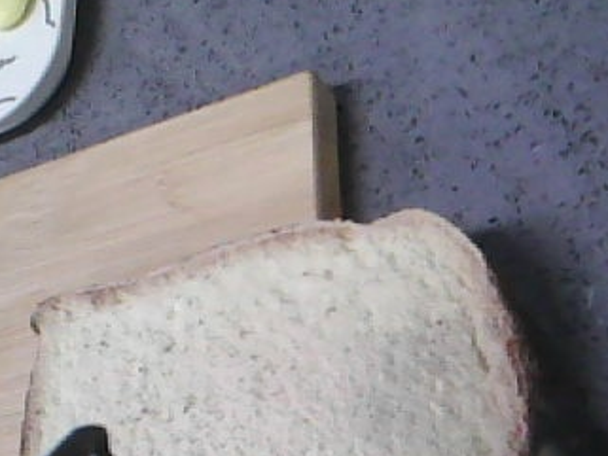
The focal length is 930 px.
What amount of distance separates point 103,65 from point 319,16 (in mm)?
97

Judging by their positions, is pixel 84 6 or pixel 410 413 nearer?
pixel 410 413

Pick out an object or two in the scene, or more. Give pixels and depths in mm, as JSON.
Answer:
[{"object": "bread", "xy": [283, 422], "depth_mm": 217}]

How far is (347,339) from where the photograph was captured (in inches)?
8.63

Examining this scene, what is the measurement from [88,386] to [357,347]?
79 mm

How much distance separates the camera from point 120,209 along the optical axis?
301mm

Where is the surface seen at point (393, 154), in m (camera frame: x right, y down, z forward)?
(0.027, -0.022, 0.280)

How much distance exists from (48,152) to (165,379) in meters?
0.15

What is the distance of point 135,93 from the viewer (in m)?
0.35

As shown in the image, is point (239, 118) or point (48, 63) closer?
point (239, 118)

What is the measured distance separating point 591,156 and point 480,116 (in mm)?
37

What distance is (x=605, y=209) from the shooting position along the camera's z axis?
23.9 centimetres

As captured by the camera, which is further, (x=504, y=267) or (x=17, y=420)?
(x=17, y=420)

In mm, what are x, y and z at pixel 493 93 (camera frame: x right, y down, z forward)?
(55, -39, 272)

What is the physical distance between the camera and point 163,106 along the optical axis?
0.34m

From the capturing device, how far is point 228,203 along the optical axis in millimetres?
280

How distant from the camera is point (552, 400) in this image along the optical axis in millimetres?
223

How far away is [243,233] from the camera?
0.894 feet
